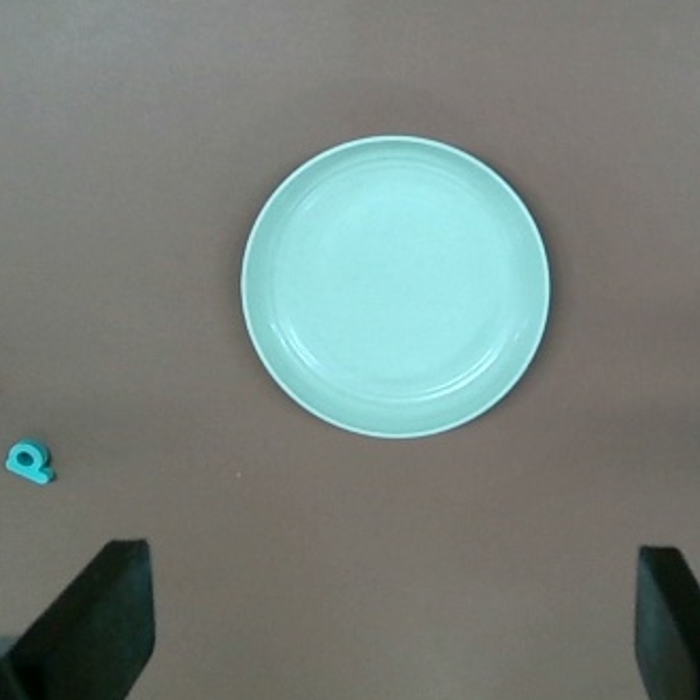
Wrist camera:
Question: Hey, how wide's the green plate located at 396,273?
Answer: 20 cm

Question: Estimate the camera's range to the green plate located at 396,273.
Answer: 55 cm

